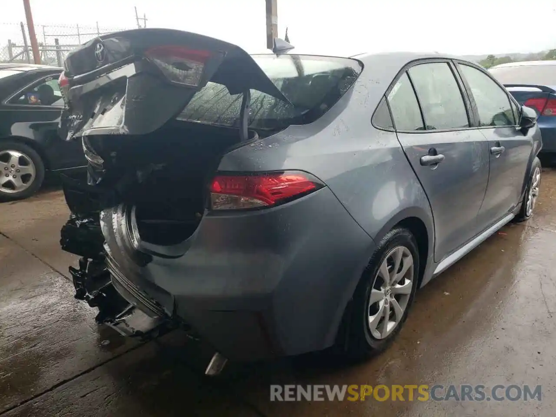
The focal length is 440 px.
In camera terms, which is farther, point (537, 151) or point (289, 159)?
point (537, 151)

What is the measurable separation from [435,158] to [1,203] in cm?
487

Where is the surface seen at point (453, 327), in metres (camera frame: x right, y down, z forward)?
(1.03, 0.70, 2.56)

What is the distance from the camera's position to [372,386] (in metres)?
2.09

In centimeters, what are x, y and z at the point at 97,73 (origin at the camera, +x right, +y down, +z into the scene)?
(-72, -54, 173)

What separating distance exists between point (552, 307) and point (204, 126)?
7.87 ft

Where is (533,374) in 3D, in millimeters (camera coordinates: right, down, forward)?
(1267, 821, 2160)

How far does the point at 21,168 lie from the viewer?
511cm

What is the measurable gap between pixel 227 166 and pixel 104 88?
61cm

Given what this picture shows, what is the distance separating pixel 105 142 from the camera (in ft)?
6.83

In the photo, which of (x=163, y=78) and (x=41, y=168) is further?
(x=41, y=168)

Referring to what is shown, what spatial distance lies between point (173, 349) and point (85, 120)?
129cm

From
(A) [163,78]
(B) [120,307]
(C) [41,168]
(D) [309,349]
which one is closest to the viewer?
(A) [163,78]

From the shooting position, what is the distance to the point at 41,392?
2.10 m

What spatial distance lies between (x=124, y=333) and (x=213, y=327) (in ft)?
1.84

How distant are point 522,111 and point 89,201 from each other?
11.1 feet

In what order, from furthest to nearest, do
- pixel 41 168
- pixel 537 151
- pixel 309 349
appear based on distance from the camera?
pixel 41 168, pixel 537 151, pixel 309 349

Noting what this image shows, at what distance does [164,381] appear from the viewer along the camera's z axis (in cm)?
214

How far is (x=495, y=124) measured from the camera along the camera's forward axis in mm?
3117

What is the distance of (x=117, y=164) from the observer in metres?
2.18

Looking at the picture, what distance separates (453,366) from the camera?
7.32ft

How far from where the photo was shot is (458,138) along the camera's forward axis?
8.41ft

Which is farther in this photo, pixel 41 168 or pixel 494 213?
pixel 41 168
